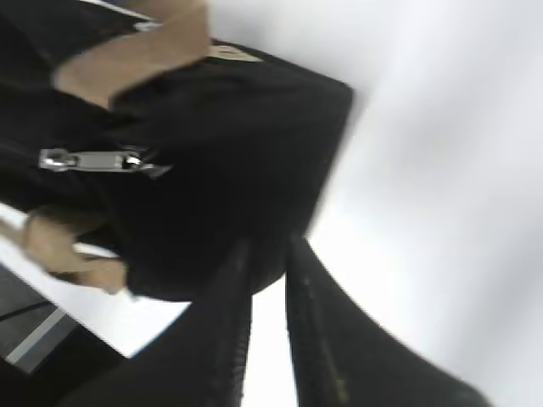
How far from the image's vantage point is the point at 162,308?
1.293 ft

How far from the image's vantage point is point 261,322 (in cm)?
36.6

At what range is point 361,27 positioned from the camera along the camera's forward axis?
32.0cm

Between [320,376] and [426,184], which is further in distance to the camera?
[426,184]

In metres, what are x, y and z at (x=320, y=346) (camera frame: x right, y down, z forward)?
(0.008, 0.026, 0.070)

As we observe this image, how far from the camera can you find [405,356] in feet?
0.22

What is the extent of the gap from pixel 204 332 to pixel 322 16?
0.30 meters

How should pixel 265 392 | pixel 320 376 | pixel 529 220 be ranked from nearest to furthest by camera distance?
1. pixel 320 376
2. pixel 529 220
3. pixel 265 392

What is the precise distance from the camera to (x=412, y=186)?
0.32m

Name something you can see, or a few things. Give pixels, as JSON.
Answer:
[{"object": "zipper", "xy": [94, 160]}]

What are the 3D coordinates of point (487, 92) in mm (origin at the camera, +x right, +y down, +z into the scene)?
(153, -68, 300)

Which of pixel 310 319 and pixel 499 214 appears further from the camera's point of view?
pixel 499 214

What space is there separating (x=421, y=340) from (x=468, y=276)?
6.2cm

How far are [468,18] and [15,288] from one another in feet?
5.14

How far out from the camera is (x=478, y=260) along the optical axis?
1.021 feet

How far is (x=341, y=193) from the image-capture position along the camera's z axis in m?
0.34

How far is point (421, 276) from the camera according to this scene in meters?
0.32
